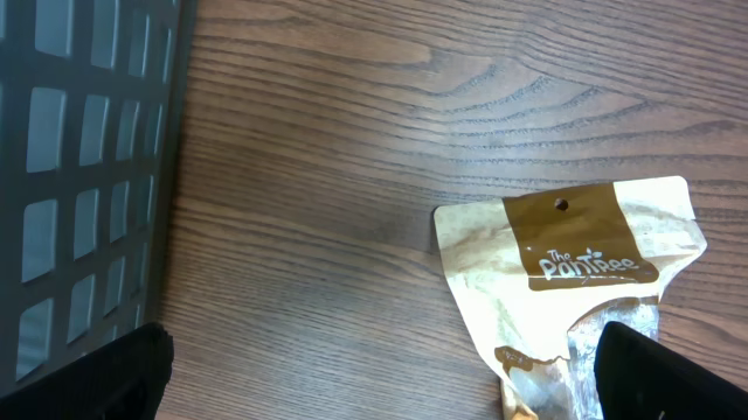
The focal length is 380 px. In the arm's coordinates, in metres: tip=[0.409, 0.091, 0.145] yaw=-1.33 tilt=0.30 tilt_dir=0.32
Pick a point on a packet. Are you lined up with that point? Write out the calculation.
Packet: pixel (565, 258)
Spot straight below the gripper: (380, 227)
Error right in the image ≈ 0.105 m
Error up in the image ≈ -0.010 m
Image right, in the arm's axes = (cos(yaw), sin(yaw)) = (cos(-1.33), sin(-1.33)) = (0.238, -0.971)
Image up, in the arm's axes = (-sin(yaw), cos(yaw)) = (0.971, 0.238)
Move = error right · image right + error up · image up = 0.105 · (0.238, -0.971) + (-0.010) · (0.971, 0.238) = (0.015, -0.104) m
Goal = tip + move = (0.409, 0.091) + (0.015, -0.104) = (0.424, -0.013) m
Distance to move = √(0.015² + (-0.104)²) = 0.105 m
Lined up (within 0.02 m)? 0.105 ≥ 0.02, so no
